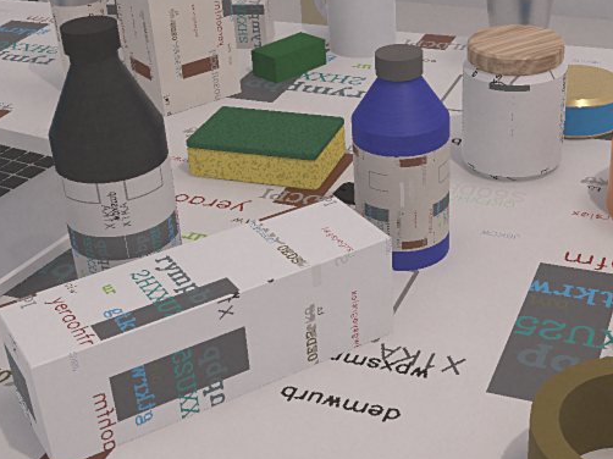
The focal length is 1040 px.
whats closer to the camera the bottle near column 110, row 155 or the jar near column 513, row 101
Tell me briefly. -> The bottle, by the look of it.
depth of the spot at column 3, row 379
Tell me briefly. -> Around 60.9 cm.
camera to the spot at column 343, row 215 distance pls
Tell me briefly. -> Roughly 61.4 cm.
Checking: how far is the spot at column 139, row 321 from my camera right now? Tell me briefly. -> Roughly 53.2 cm from the viewpoint.
